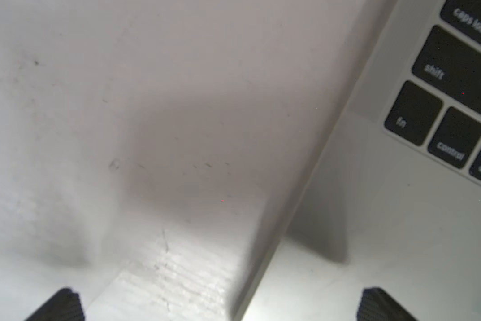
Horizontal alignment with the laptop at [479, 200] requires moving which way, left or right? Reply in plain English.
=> Compared with the jaws, the laptop at [479, 200] is off to the right.
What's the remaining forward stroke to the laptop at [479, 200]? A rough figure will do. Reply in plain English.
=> Along the tool axis, the laptop at [479, 200] sits beyond the tool tip by 3 centimetres.
